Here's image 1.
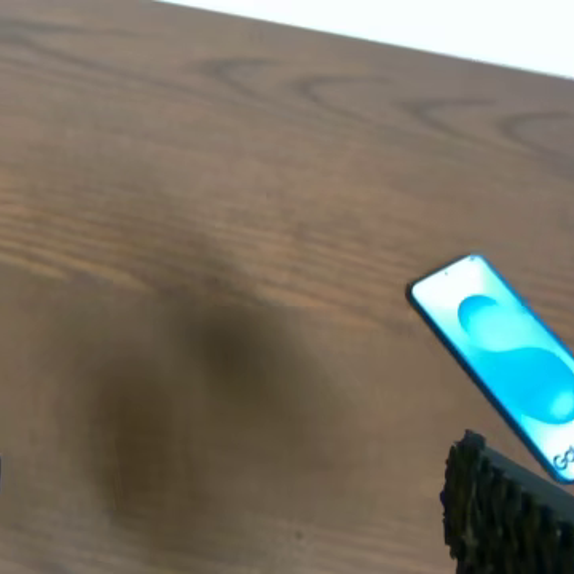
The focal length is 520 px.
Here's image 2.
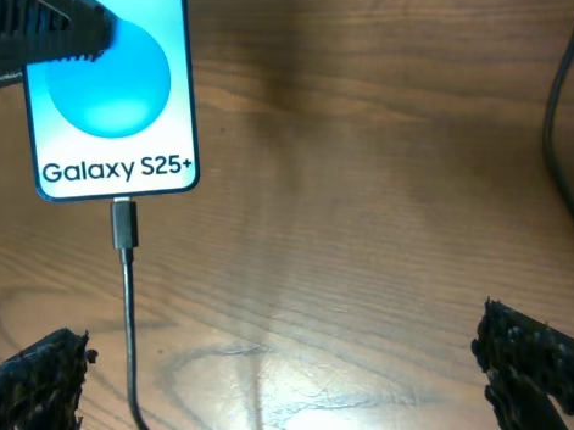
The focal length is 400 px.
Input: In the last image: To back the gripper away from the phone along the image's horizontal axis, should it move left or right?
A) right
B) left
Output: A) right
